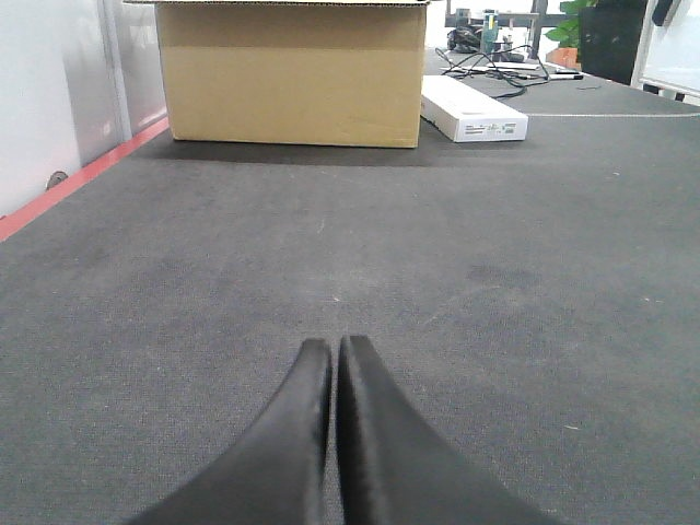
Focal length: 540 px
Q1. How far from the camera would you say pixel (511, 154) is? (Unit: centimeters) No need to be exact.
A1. That's 95 cm.

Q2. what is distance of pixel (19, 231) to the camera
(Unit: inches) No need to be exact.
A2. Around 24 in.

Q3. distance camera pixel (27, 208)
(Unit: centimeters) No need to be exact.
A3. Depth: 71 cm.

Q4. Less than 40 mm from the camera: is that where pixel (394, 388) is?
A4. no

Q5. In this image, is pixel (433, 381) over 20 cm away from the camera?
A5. yes

